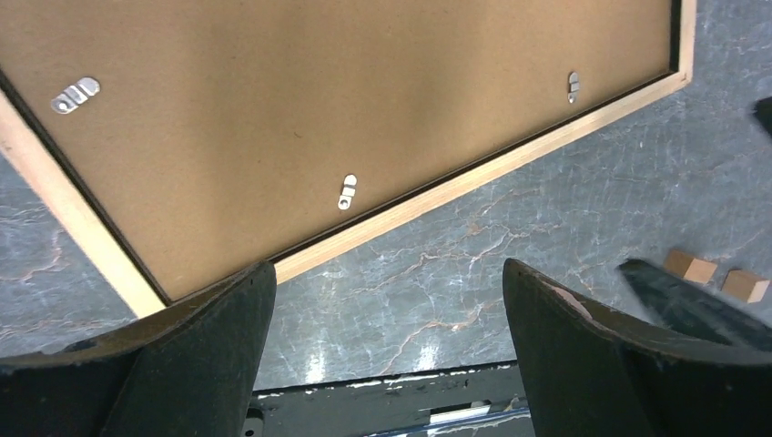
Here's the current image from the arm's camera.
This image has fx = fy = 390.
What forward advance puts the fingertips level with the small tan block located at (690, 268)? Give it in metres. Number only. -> 0.14
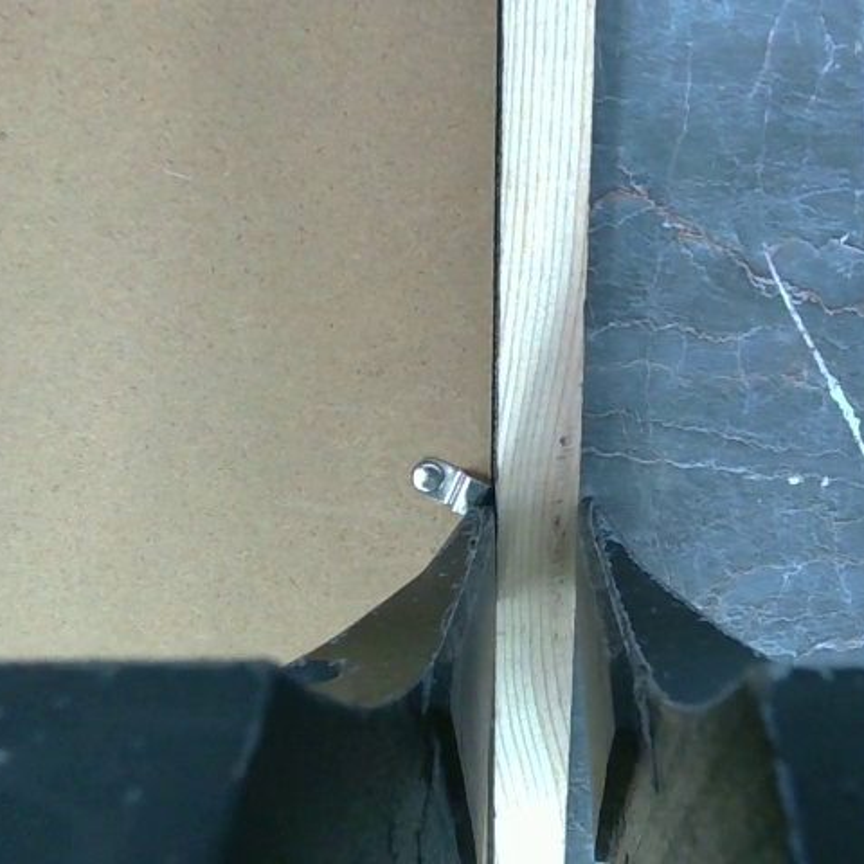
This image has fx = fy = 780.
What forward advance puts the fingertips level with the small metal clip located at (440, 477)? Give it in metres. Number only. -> 0.01
